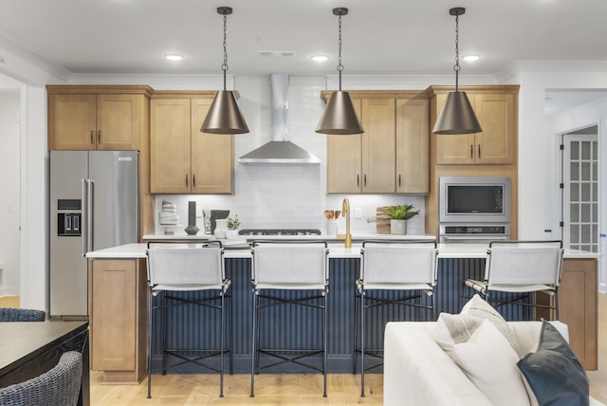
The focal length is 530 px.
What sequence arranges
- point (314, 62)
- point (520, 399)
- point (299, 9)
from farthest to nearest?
point (314, 62), point (299, 9), point (520, 399)

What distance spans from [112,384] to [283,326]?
3.94ft

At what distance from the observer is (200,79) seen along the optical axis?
5852mm

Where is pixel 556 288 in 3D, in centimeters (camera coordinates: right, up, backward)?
(159, -54, -334)

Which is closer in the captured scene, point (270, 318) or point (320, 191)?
point (270, 318)

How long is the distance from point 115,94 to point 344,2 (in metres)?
2.87

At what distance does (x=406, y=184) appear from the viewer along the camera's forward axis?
18.6ft

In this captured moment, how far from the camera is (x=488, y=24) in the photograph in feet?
13.8

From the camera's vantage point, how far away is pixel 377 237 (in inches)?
215

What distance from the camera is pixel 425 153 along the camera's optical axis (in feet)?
18.6

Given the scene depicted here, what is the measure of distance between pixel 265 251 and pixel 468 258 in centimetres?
141

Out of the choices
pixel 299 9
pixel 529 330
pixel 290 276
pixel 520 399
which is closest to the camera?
pixel 520 399

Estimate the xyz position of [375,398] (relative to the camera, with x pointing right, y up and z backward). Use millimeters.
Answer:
(446, -1219, -3307)

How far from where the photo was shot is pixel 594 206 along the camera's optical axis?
772cm

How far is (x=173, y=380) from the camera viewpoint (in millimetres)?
3613

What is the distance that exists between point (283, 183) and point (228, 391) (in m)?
2.97

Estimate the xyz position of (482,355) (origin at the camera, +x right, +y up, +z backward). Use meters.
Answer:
(0.55, -0.46, -1.62)

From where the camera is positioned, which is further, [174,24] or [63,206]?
[63,206]

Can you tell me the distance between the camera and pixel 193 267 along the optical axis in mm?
3232

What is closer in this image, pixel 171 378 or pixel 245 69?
pixel 171 378

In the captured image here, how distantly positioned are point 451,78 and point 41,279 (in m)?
4.88

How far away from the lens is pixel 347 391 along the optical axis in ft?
11.3

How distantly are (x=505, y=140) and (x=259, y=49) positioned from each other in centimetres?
267
